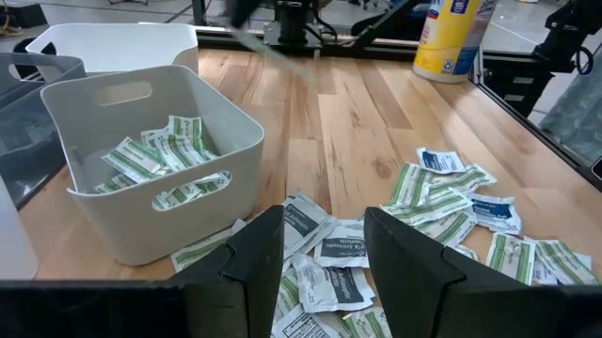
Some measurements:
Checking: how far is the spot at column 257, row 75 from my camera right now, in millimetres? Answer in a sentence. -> It's about 544 millimeters away.
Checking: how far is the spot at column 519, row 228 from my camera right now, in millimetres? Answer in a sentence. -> It's about 290 millimeters away.
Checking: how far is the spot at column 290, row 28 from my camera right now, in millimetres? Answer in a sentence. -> It's about 618 millimeters away.
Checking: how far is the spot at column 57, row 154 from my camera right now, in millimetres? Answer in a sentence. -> It's about 311 millimeters away.
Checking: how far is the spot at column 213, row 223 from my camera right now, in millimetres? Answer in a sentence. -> It's about 251 millimeters away.
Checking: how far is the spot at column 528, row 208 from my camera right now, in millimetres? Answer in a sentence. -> It's about 319 millimeters away.
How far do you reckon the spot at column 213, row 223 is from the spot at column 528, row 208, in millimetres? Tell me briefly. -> Roughly 319 millimeters in a straight line.
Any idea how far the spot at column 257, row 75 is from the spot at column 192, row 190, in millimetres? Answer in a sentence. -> That's roughly 327 millimeters.
